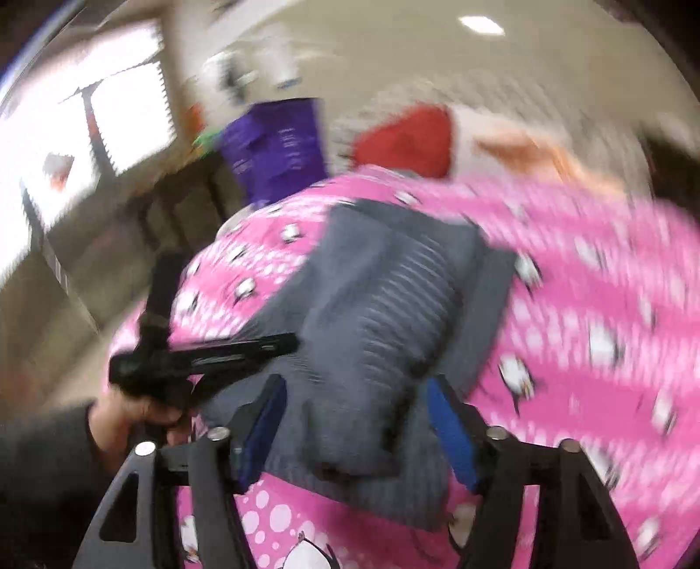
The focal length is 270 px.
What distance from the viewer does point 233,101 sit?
142.5cm

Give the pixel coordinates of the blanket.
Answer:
(589,284)

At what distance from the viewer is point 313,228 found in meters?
0.454

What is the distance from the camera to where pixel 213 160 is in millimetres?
1590

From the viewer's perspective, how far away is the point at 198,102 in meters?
1.602

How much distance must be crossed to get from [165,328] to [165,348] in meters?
0.016

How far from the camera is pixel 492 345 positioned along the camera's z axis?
9.22 inches

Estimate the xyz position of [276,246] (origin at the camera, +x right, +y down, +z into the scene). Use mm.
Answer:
(-140, -116, 465)

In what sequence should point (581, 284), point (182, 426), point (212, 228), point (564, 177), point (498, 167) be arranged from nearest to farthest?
point (182, 426), point (581, 284), point (564, 177), point (498, 167), point (212, 228)

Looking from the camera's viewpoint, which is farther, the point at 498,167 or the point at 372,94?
the point at 372,94

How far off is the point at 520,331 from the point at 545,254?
0.122 metres

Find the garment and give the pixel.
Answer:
(385, 315)

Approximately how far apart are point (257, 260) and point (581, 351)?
49.5 cm

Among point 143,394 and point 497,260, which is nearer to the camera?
point 143,394

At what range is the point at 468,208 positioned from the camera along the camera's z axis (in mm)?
395

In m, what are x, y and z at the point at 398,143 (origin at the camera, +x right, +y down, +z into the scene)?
(0.150, -0.561, 0.779)

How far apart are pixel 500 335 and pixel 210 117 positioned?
265.9cm

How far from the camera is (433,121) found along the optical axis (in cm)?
71.8

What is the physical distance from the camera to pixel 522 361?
22.1 cm
